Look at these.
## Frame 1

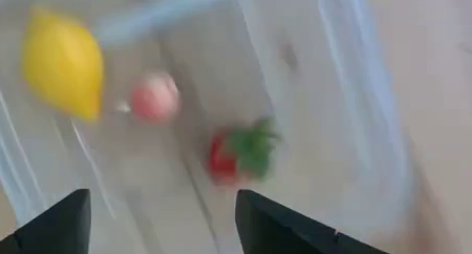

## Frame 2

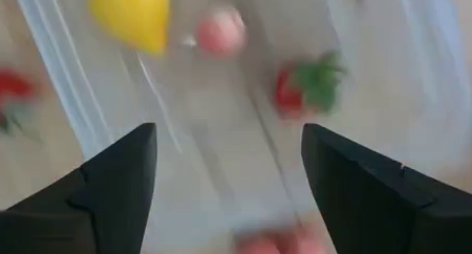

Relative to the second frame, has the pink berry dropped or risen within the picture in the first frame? dropped
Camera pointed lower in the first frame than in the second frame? no
